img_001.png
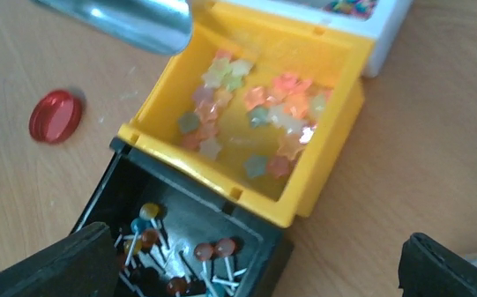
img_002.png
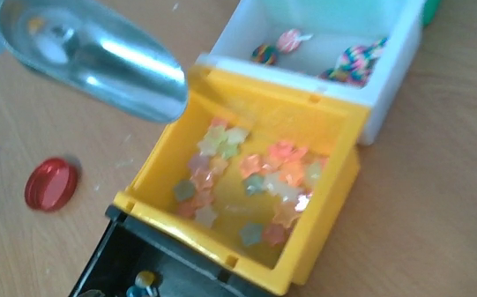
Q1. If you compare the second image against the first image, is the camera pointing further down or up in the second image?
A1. Up

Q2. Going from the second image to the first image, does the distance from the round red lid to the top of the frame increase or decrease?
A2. Decrease

